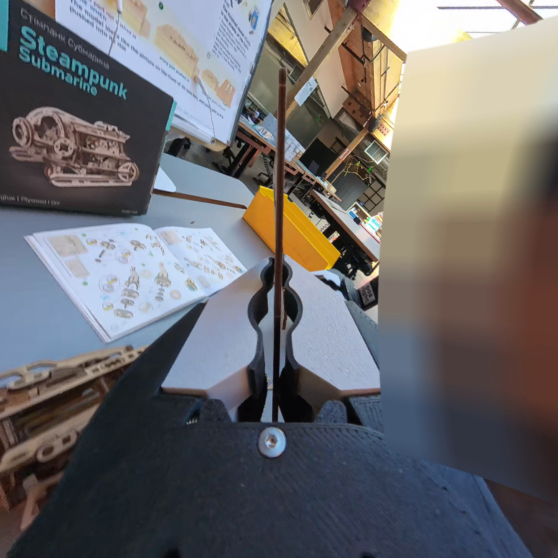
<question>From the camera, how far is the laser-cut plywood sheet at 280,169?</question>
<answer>9.6 cm.</answer>
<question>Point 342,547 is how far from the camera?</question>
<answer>3.8 cm.</answer>
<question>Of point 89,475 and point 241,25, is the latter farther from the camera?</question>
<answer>Yes.</answer>
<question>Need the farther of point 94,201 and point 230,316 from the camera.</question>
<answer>Point 94,201.</answer>
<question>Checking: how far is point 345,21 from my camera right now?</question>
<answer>377.3 cm.</answer>
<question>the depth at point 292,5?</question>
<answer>430.7 cm.</answer>
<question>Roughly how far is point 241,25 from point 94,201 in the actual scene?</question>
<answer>37.7 cm.</answer>
